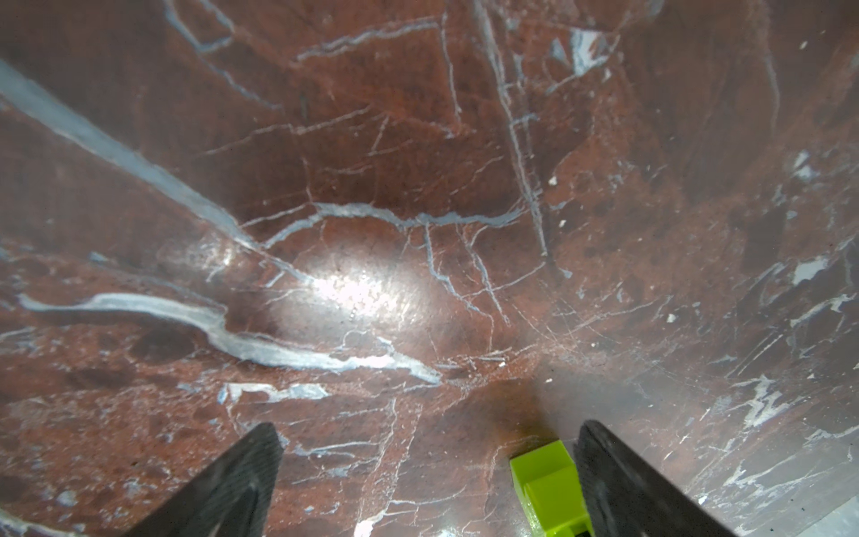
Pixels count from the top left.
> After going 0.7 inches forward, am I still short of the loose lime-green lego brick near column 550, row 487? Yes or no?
yes
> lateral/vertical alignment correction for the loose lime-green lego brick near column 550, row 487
right: 2.5 inches; down: 3.0 inches
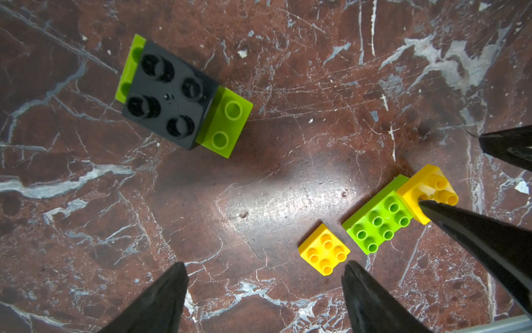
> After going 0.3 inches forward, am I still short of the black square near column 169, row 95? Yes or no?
yes
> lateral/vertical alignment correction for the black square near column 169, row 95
left: 1.6 inches; up: 3.1 inches
